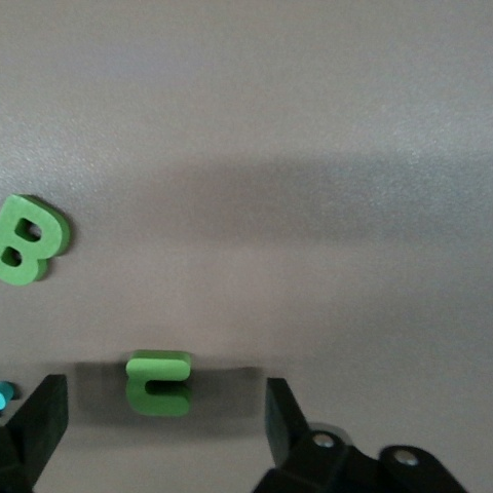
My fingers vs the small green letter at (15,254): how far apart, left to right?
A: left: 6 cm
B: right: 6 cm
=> A
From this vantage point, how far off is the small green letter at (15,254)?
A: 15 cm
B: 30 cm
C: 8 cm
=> A
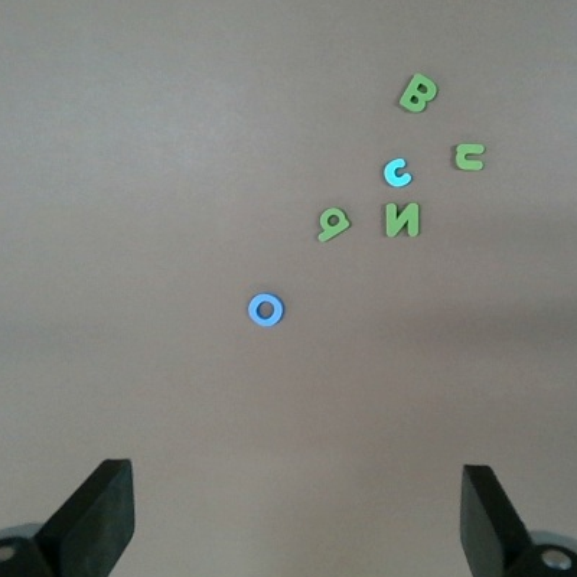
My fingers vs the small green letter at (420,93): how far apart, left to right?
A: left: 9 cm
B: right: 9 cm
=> B
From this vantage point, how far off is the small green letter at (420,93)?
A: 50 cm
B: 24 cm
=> A
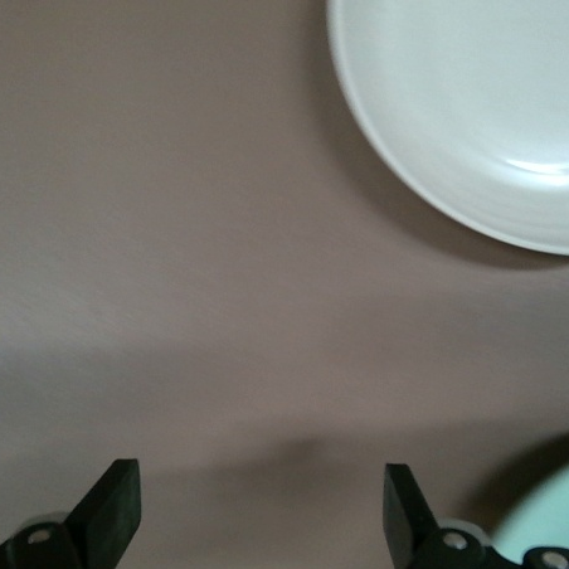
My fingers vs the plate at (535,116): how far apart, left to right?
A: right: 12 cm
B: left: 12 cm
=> A
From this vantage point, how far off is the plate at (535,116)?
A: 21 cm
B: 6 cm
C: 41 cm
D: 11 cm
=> A
